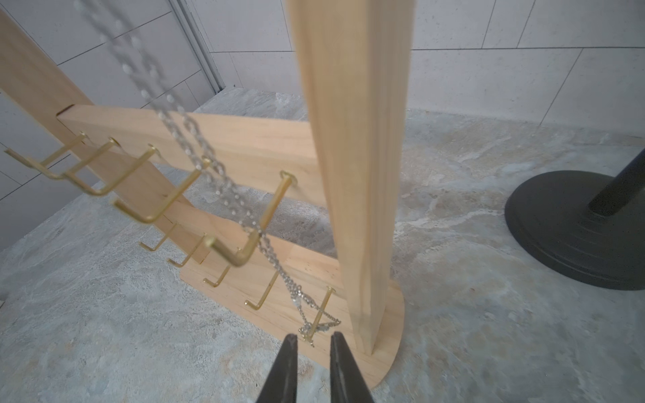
Input: I want to know the distance between the gripper fingertips and the jewelry display stand seen at (352, 175). No need to be exact.
Output: ~0.07 m
